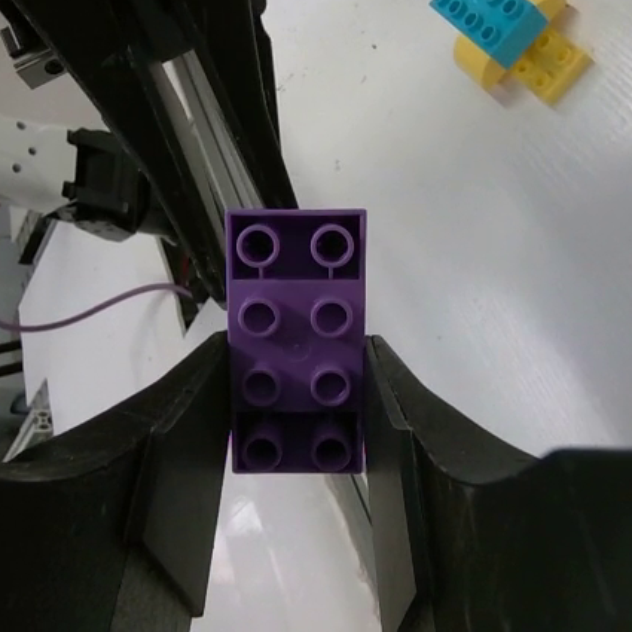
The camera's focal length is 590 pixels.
If a horizontal line swept up the image from its bottom edge, which would it touch first, the teal lego located at (488,11) or the purple lego located at (296,260)?
A: the purple lego
B: the teal lego
A

If you scatter-plot the objects' pixel coordinates on matplotlib's default y-up axes without inverting them, which of the purple lego located at (296,260) or the teal lego located at (488,11) is plotted higher?
A: the purple lego
B: the teal lego
A

To avoid crossing, the arm entering from the image's right edge should take which object, the purple lego located at (296,260) or the teal lego located at (488,11)?
A: the purple lego
B: the teal lego
B

A rope from the camera is just long enough to reach the teal lego located at (488,11). Would it reach the purple lego located at (296,260) too?
A: no
B: yes
B

If the teal lego located at (488,11) were picked up and set down right beside the purple lego located at (296,260), would it have moved mostly away from the camera or toward the camera?
A: away from the camera
B: toward the camera
B

From the camera's view, which side of the purple lego located at (296,260) should you push, right or left, to slide it toward the teal lego located at (488,11)?
A: right
B: left
B

